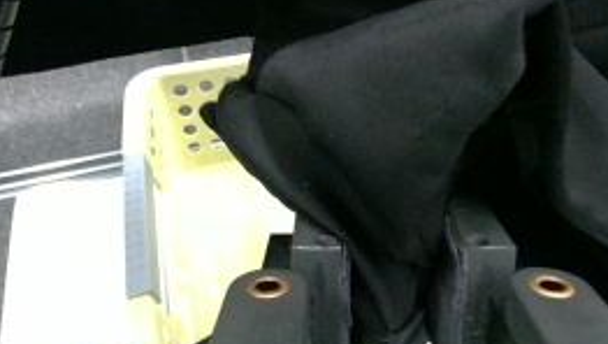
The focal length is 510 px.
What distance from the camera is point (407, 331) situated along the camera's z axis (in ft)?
0.292

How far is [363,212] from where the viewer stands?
83 millimetres

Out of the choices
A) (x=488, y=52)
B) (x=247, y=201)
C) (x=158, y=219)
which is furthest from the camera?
(x=247, y=201)

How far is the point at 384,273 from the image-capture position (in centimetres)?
8.5

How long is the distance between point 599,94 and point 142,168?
0.688 feet

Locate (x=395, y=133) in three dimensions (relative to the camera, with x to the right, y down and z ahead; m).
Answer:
(0.015, -0.006, 0.079)

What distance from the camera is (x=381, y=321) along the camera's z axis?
87 millimetres

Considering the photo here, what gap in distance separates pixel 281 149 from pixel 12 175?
4.378 feet

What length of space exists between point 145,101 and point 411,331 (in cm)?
22.9

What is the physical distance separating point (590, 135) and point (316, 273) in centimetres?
5.0

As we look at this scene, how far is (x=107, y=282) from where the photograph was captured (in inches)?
11.93

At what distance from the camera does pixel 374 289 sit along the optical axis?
8.4 centimetres

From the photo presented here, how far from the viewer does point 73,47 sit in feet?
4.321

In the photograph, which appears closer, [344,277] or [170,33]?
[344,277]

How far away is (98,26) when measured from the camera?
128.2 cm

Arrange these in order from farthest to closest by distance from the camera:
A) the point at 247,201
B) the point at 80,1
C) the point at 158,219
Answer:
the point at 80,1 > the point at 247,201 > the point at 158,219

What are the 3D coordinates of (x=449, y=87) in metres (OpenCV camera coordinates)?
(0.022, -0.013, 0.076)

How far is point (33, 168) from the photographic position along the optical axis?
1245 millimetres

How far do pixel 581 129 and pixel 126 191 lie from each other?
20.5 centimetres

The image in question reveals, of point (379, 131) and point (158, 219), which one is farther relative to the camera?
point (158, 219)

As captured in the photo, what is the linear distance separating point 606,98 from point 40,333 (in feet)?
0.976

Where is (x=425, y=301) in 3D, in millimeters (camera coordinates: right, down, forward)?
(22, 23, 90)

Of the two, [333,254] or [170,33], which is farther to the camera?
[170,33]
